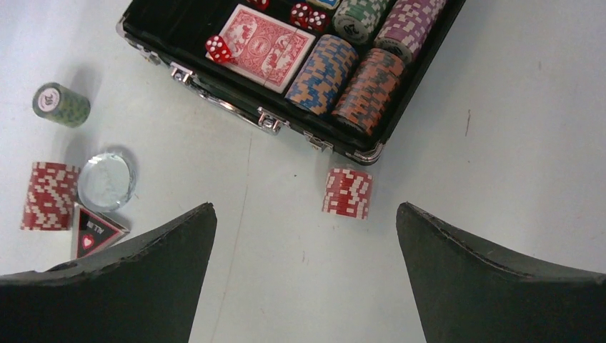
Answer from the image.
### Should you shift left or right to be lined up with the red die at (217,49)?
Going by the photo, left.

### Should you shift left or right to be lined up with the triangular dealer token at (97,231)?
Going by the photo, left.

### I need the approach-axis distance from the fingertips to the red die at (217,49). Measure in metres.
Something like 0.184 m.

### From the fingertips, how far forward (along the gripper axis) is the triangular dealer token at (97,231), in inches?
Approx. 2.8 in.

